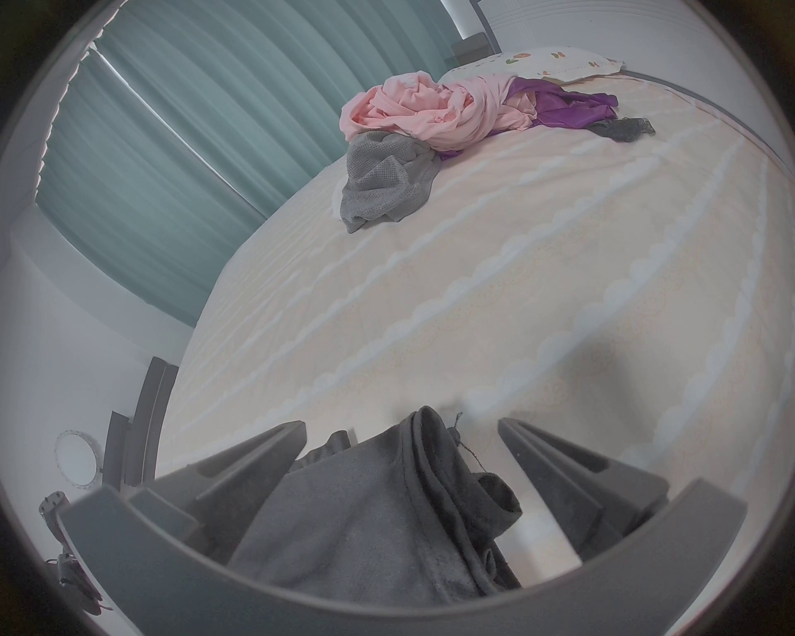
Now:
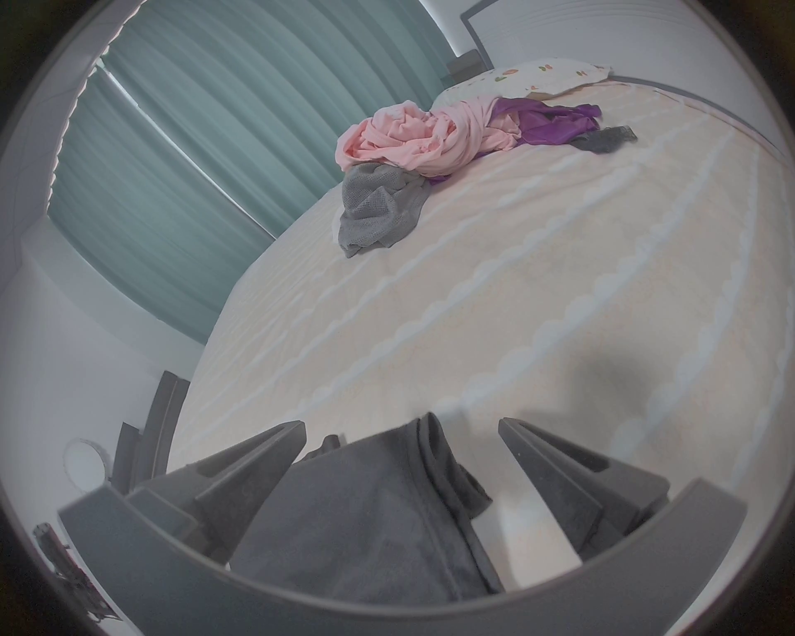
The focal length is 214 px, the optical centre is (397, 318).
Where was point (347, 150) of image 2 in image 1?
[353, 118]
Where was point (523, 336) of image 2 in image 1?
[563, 318]
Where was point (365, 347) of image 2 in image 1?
[376, 328]
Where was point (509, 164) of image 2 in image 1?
[526, 143]
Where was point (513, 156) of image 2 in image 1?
[529, 136]
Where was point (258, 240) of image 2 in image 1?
[251, 221]
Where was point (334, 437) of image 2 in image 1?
[342, 434]
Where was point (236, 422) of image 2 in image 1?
[227, 412]
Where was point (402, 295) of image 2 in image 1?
[417, 272]
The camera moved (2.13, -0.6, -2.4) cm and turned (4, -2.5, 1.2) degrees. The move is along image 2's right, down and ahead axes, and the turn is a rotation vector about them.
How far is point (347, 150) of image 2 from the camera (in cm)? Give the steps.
Match in image 1: (353, 118)
Lens distortion: too large to triangulate
Depth by eye ≈ 27.9 cm
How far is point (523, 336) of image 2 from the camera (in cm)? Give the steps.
Match in image 1: (563, 318)
Lens distortion: too large to triangulate
Depth by eye ≈ 13.0 cm
